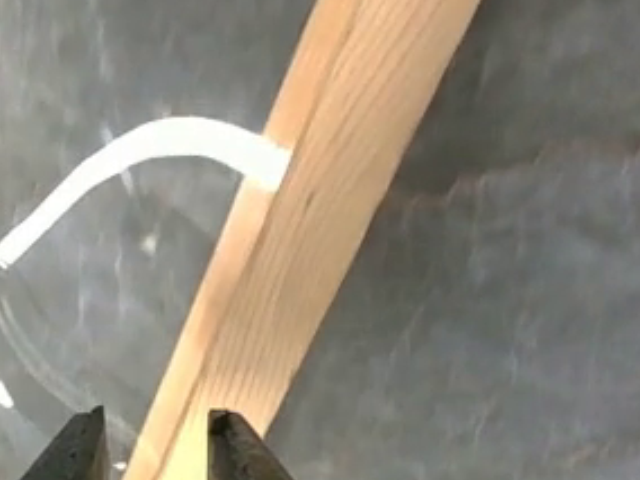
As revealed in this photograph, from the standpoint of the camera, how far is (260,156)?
16.9 centimetres

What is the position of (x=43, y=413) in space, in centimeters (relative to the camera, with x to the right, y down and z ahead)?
(-5.7, 3.6, 19.3)

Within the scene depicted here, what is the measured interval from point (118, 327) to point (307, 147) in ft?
0.168

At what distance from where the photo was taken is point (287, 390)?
0.187 meters

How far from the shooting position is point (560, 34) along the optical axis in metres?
0.159

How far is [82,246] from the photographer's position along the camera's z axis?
0.582 ft

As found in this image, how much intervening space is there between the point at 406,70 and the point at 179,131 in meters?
0.039

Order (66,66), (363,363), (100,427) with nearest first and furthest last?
(100,427), (66,66), (363,363)

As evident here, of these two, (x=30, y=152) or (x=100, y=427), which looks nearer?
(x=100, y=427)

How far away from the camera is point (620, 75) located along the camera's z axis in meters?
0.161

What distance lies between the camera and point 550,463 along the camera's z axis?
0.191 metres

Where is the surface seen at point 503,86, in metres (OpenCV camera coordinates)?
(0.028, -0.024, 0.162)

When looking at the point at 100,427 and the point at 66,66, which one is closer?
the point at 100,427

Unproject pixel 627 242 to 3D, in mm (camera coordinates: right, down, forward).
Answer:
(50, 1, 172)

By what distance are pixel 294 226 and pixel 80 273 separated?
4.2 centimetres

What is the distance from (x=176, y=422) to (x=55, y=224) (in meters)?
0.047

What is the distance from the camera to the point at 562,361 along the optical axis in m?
0.182

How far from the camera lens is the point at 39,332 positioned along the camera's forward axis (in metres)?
0.185

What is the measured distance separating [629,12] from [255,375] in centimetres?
8.8

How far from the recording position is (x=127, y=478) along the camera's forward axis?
0.649 ft

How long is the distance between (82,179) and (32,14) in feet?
0.097

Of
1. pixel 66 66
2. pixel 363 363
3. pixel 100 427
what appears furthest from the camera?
pixel 363 363
